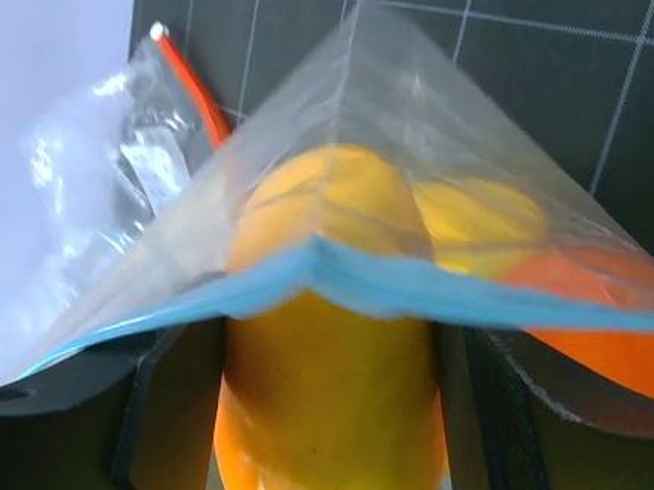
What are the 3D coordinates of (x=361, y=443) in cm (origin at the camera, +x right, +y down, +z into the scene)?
(0.7, 4.0, 12.3)

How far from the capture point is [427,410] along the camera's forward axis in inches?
5.16

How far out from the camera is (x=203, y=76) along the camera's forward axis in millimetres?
551

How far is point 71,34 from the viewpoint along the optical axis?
664 millimetres

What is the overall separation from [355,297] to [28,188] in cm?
68.2

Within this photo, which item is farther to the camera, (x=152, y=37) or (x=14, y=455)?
(x=152, y=37)

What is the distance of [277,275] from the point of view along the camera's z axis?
0.120 metres

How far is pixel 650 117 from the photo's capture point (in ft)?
0.911

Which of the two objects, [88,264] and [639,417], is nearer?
[639,417]

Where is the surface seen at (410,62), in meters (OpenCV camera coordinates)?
(0.052, -0.114, 0.368)

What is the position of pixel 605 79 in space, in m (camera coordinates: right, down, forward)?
(0.139, -0.082, 0.290)

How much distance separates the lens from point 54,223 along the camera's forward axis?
23.56 inches

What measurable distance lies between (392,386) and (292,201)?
4.4cm

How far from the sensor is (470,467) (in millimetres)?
113

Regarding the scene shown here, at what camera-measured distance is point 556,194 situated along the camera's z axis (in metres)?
0.311

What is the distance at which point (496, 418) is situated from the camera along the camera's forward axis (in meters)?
0.095

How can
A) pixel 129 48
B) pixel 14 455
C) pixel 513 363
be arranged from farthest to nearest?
pixel 129 48
pixel 513 363
pixel 14 455

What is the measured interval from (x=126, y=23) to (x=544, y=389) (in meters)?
0.724

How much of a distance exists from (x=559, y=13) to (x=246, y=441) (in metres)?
0.275

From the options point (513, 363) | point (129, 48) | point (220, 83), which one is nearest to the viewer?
point (513, 363)

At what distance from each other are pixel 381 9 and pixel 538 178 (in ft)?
0.524

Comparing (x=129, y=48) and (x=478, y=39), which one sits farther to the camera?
(x=129, y=48)

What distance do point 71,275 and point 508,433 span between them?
1.825 ft
